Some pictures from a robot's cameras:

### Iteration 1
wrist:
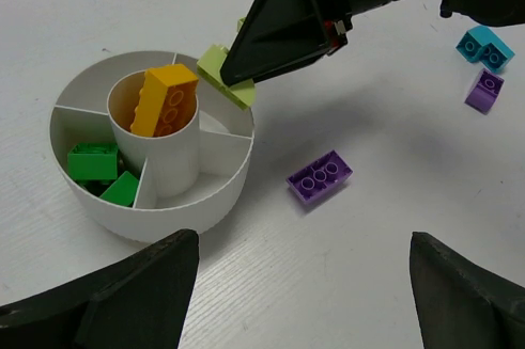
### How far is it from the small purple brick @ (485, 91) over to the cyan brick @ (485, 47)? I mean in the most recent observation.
approx. 7.6 cm


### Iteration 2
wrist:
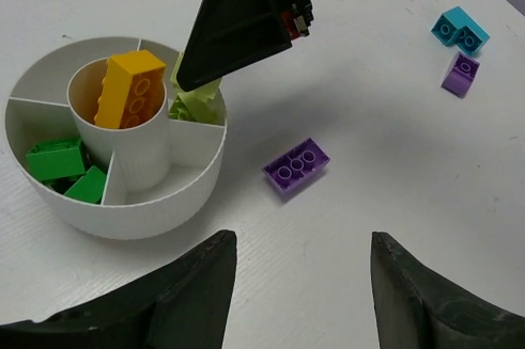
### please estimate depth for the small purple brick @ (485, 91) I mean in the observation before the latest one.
approx. 53.4 cm

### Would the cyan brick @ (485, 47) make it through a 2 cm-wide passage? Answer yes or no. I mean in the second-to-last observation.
no


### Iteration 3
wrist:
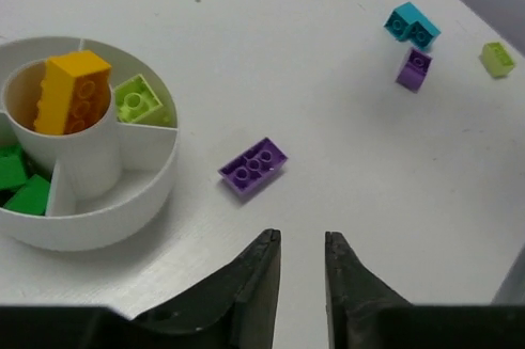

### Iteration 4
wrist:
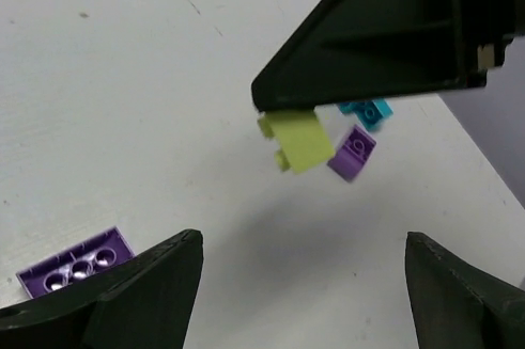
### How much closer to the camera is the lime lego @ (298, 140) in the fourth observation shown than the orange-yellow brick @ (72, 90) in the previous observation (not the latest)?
7.7 cm

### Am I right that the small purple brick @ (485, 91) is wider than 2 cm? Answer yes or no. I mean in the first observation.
yes

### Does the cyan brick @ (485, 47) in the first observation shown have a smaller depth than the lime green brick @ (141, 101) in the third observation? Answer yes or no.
no

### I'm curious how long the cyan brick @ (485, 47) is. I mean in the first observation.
approx. 7.1 cm

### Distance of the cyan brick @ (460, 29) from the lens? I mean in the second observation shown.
approx. 56.1 cm

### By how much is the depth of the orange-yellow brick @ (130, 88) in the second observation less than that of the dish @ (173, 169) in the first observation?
5.9 cm

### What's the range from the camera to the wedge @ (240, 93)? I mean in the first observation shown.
approx. 30.9 cm

